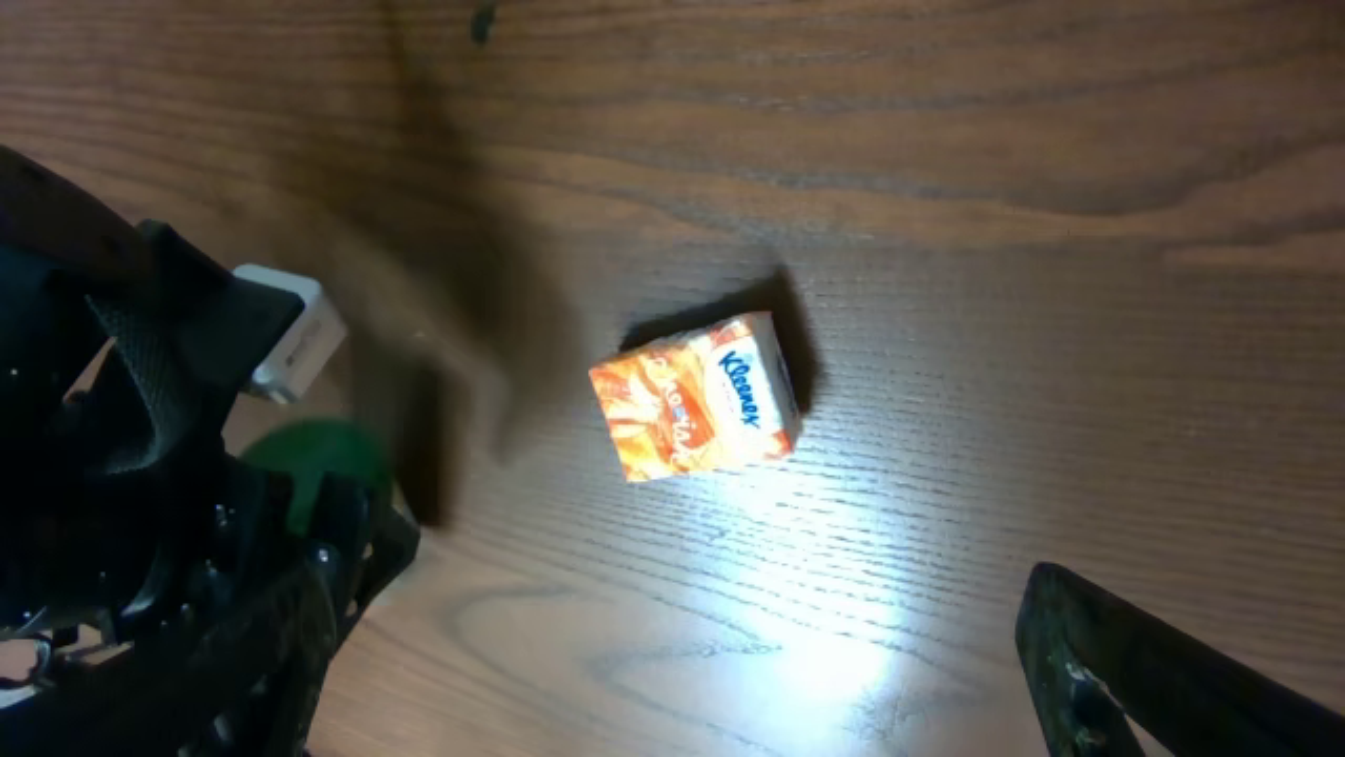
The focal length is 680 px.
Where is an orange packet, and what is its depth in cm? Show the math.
Location: (694, 390)
Endpoints: (677, 336), (716, 467)
Size in pixels = √((716 − 677)² + (467 − 336)²) = 137 px
True size ≈ 5.1 cm
Depth = focal length × true size / size in pixels = 680 × 5.1 / 137 = 25.3 cm
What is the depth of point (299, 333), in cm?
24.2
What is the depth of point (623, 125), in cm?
26.6
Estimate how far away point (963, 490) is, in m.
0.257
